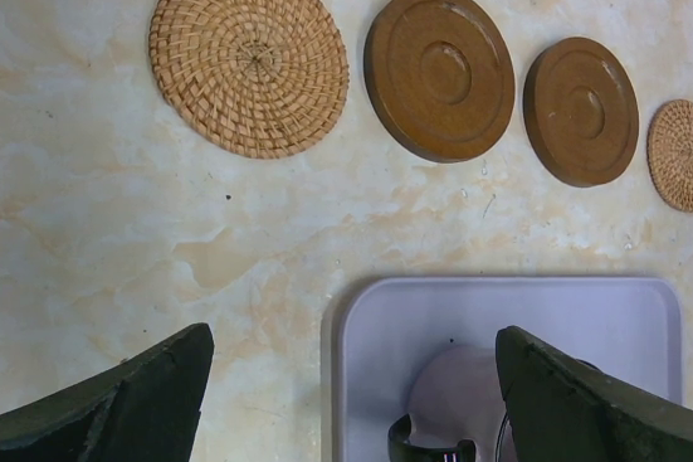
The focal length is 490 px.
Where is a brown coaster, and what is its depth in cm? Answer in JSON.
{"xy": [684, 151], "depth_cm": 41.6}
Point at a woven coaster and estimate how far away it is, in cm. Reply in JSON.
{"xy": [248, 57], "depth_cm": 25.7}
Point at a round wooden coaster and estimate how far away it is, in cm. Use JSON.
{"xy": [438, 66], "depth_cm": 30.5}
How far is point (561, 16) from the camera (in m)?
0.363
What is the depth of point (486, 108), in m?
0.318
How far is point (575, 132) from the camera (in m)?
0.355
